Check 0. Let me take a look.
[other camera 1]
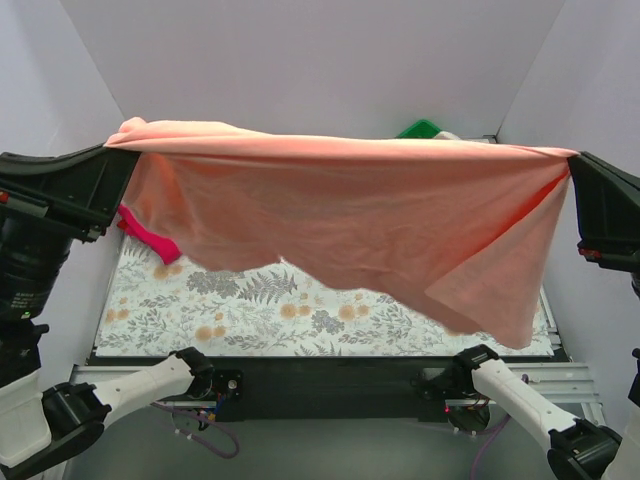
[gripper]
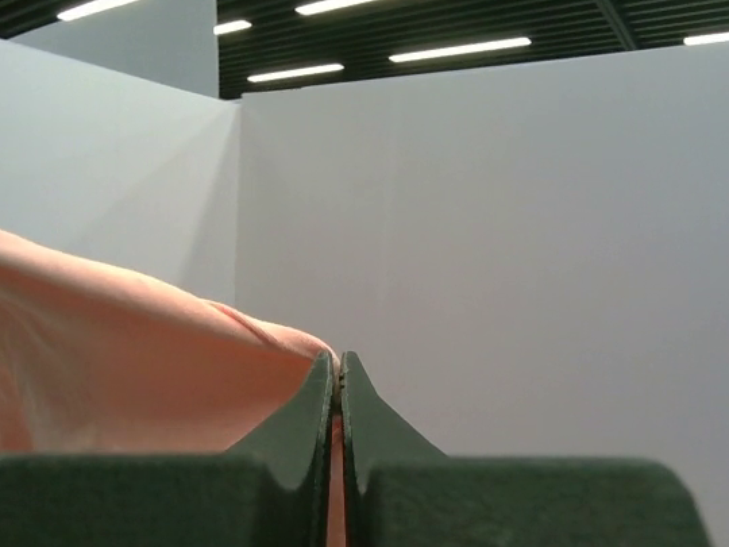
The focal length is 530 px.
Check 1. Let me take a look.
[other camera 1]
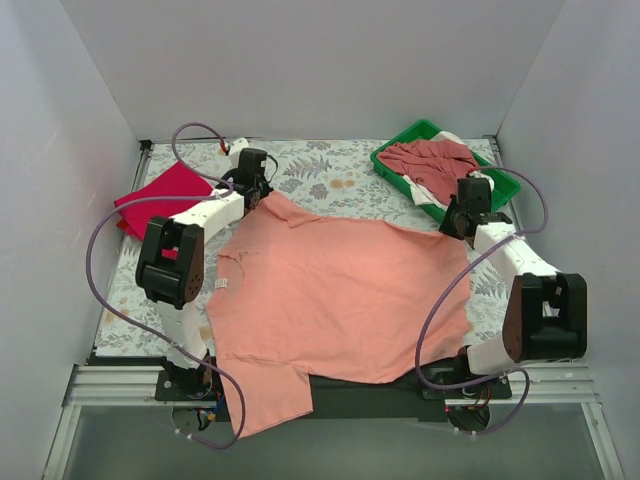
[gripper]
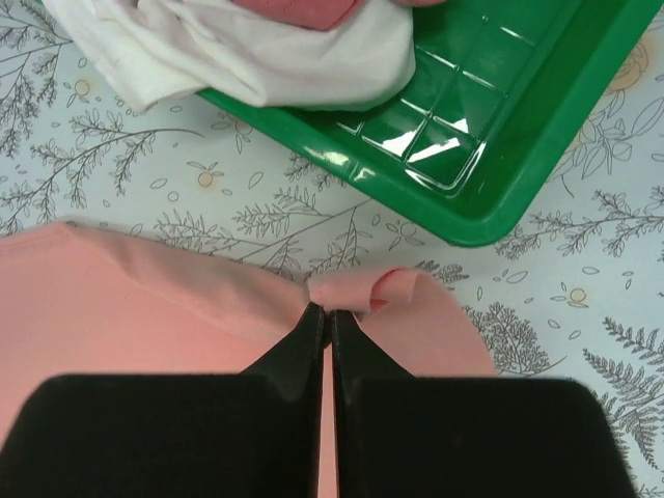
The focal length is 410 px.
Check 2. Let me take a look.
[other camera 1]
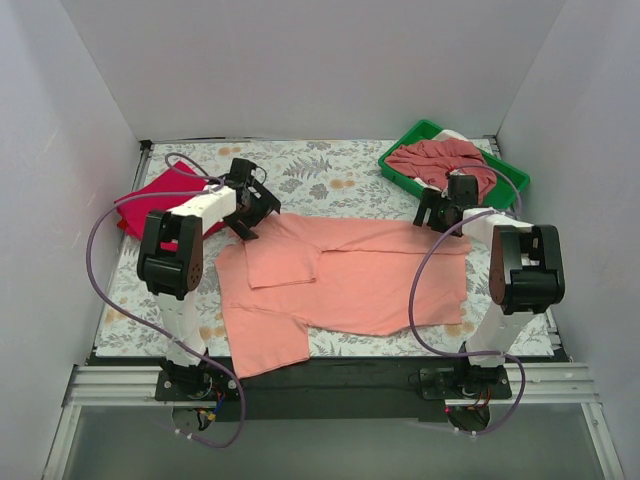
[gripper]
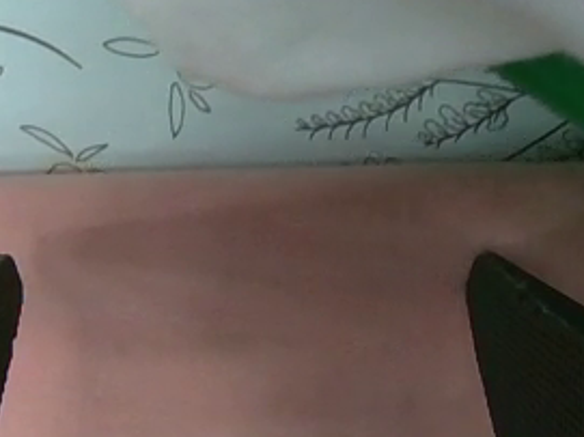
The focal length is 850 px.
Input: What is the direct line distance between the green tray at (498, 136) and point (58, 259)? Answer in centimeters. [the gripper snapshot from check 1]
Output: I'd say 26.3cm.
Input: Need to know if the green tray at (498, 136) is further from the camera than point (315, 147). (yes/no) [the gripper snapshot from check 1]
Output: Yes
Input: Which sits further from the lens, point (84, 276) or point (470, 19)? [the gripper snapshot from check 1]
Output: Point (84, 276) is farther.
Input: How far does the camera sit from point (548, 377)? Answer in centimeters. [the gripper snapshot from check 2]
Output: 11.5cm, roughly.
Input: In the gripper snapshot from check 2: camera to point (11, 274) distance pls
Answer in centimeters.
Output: Somewhere near 14.5cm.
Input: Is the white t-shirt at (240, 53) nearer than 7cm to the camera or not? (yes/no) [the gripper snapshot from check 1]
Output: No
